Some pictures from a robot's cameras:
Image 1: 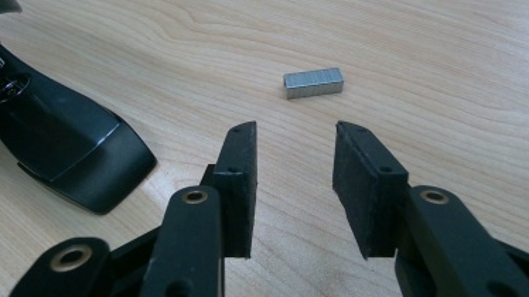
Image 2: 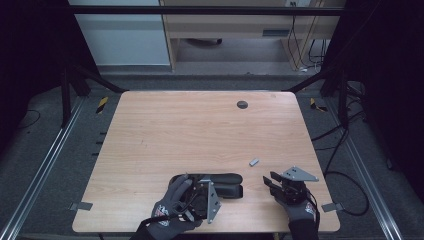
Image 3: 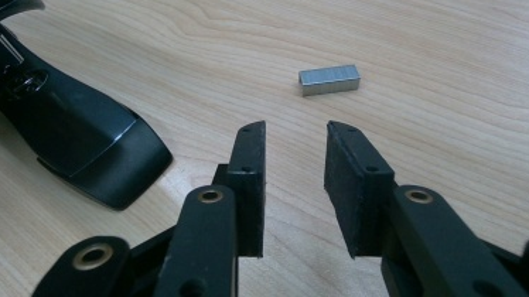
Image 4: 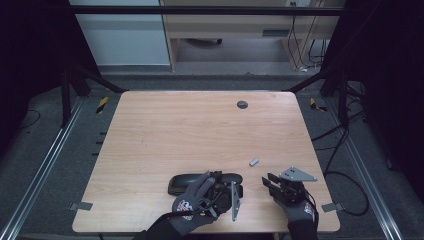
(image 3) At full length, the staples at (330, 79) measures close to 0.036 meters.
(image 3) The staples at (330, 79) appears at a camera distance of 0.182 meters.
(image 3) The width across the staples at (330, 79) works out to 0.014 meters.
